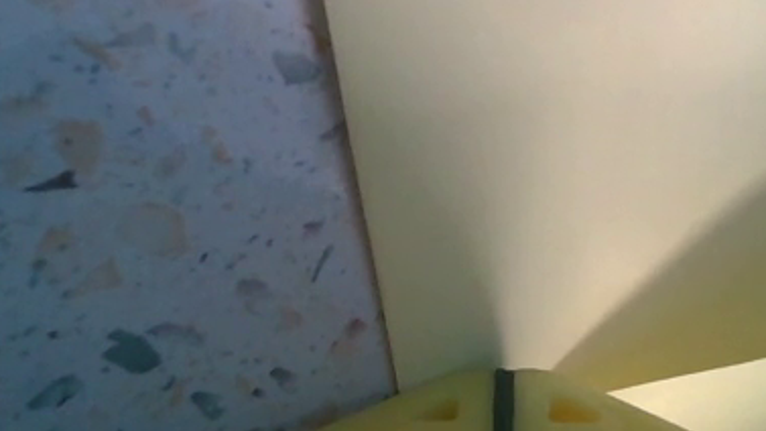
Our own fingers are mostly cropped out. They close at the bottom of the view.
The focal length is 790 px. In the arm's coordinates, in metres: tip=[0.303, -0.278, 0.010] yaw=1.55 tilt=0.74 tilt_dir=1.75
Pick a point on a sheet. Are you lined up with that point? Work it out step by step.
Sheet: pixel (596, 1)
Spot straight below the gripper: (491, 401)
Gap right in the picture ≈ 0.016 m
Gap up in the picture ≈ 0.046 m
Picture right, in the arm's axes = (cos(yaw), sin(yaw)) = (cos(1.55), sin(1.55)) = (0.021, 1.000)
Picture up, in the arm's axes = (-sin(yaw), cos(yaw)) = (-1.000, 0.021)
Move = gap right × picture right + gap up × picture up = 0.016 × (0.021, 1.000) + 0.046 × (-1.000, 0.021) = (-0.046, 0.017) m
New position = tip + move = (0.303, -0.278) + (-0.046, 0.017) = (0.257, -0.261) m
Distance to move = √((-0.046)² + 0.017²) = 0.049 m
Lined up (within 0.02 m)? 0.049 ≥ 0.02, so no
